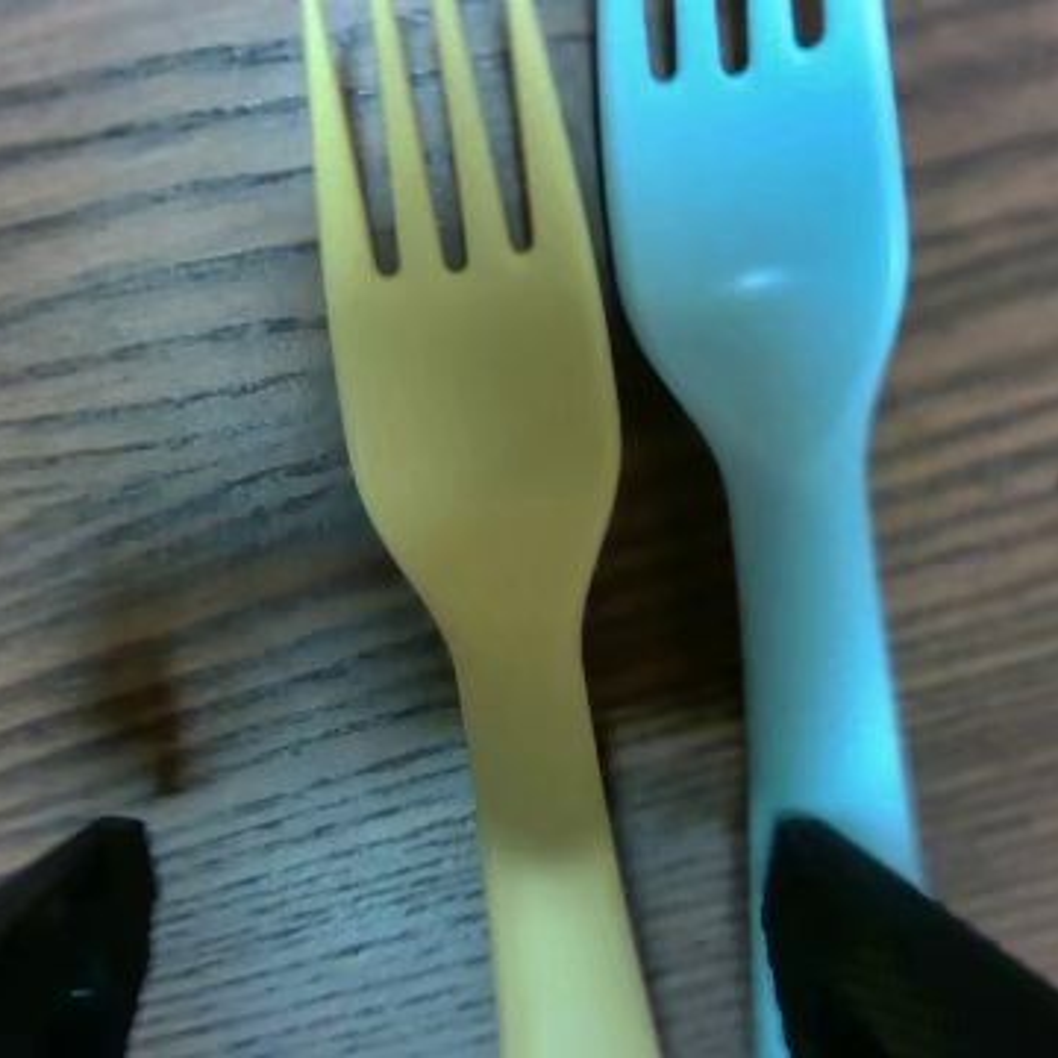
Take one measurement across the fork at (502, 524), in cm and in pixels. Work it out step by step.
Real span: about 2.1 cm
Edge pixels: (385, 540), (609, 510)
Span in the image = sqrt((609 - 385)^2 + (540 - 510)^2) = 226 px
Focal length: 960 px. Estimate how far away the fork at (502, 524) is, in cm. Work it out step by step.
Distance from the camera = focal length * real span / span in the image = 960 * 2.1 / 226 = 8.9 cm
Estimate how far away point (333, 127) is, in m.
0.086
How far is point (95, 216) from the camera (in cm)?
9.0
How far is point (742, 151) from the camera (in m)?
0.083
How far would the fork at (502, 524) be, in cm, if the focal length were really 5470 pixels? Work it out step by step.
Distance from the camera = focal length * real span / span in the image = 5470 * 2.1 / 226 = 50.8 cm
